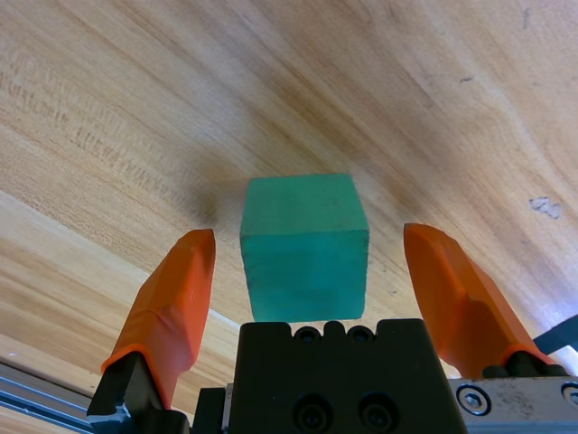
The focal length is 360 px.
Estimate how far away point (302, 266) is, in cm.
11.5
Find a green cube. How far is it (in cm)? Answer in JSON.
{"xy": [303, 228], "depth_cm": 11.2}
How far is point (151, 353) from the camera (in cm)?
8.4
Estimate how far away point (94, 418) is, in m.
0.07
